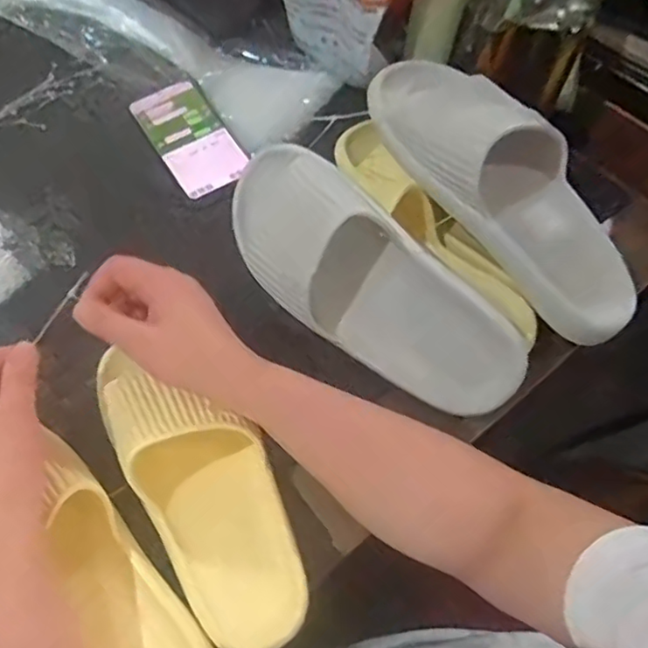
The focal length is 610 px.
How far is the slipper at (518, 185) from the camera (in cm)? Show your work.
Edge pixels: (396, 62), (632, 318)
Actual size across the line of sight: about 27.3 cm
Size in the image = sqrt((632 - 396)^2 + (318 - 62)^2) = 348 px
Depth = focal length * actual size / size in the image = 610 * 27.3 / 348 = 47.9 cm
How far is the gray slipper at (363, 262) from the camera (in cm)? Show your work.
Edge pixels: (244, 172), (504, 403)
Actual size across the line of sight: about 26.8 cm
Size in the image = sqrt((504 - 244)^2 + (403 - 172)^2) = 348 px
Depth = focal length * actual size / size in the image = 610 * 26.8 / 348 = 47.0 cm
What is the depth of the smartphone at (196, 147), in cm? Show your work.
Edge pixels: (158, 90), (224, 187)
Actual size across the line of sight: about 11.6 cm
Size in the image = sqrt((224 - 158)^2 + (187 - 90)^2) = 117 px
Depth = focal length * actual size / size in the image = 610 * 11.6 / 117 = 60.5 cm
